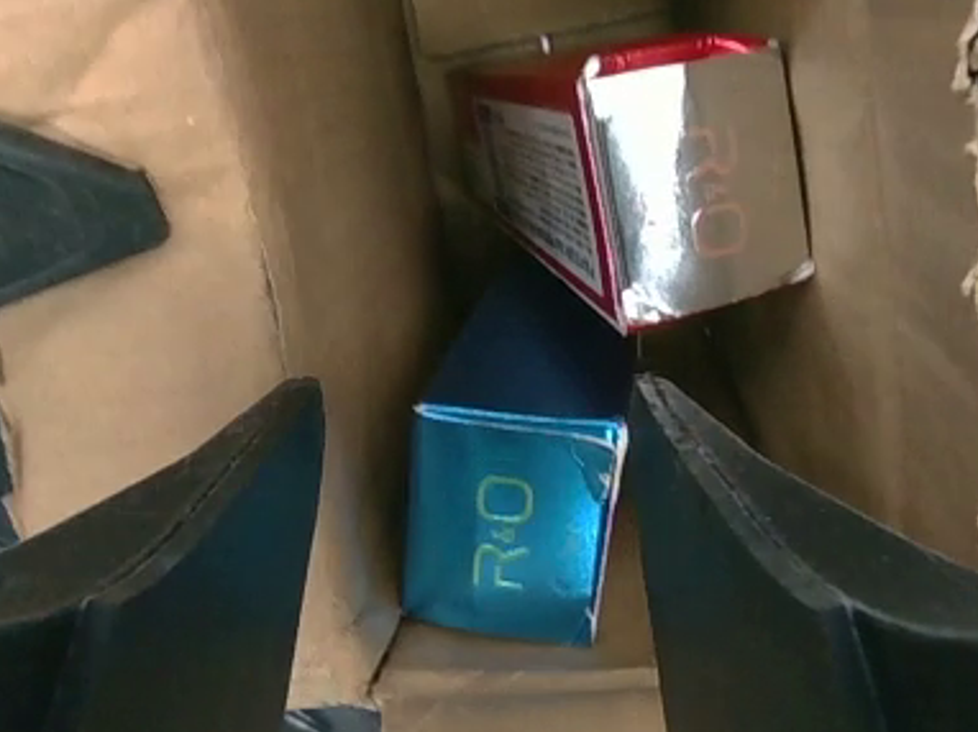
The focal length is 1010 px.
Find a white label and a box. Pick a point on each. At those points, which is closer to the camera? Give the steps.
White label: at (531, 144), depth ≈ 22.6 cm
Box: at (633, 162), depth ≈ 18.0 cm
Comparison: 18.0 < 22.6
Answer: box
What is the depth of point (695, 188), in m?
0.18
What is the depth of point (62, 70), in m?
0.15
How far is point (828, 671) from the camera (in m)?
0.06
